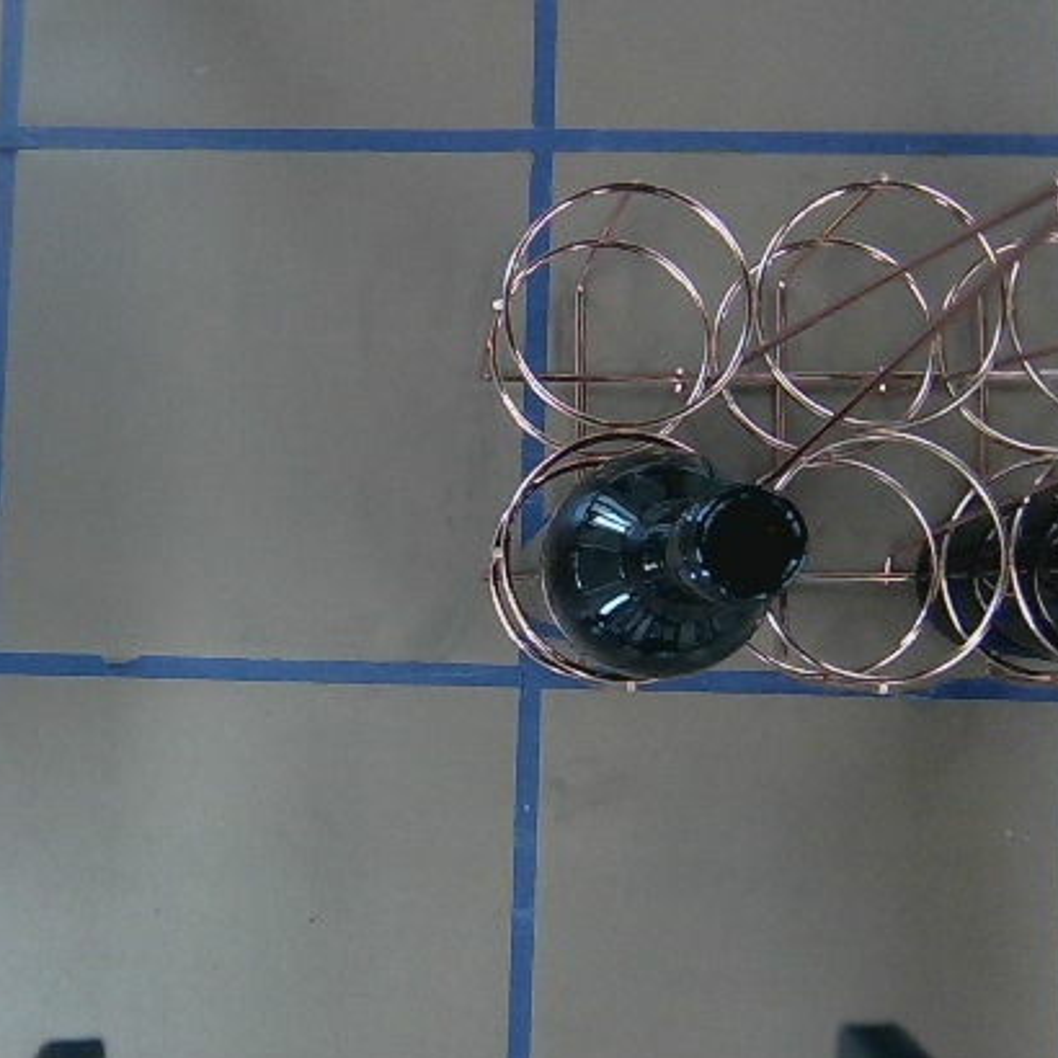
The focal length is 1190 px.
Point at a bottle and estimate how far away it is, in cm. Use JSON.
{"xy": [669, 556], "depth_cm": 29.3}
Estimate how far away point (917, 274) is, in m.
0.522
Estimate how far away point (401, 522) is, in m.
0.530
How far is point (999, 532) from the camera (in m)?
0.407
